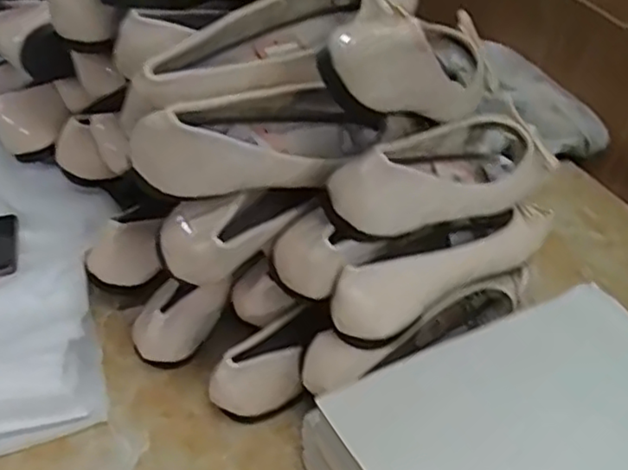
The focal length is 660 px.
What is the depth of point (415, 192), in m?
0.462
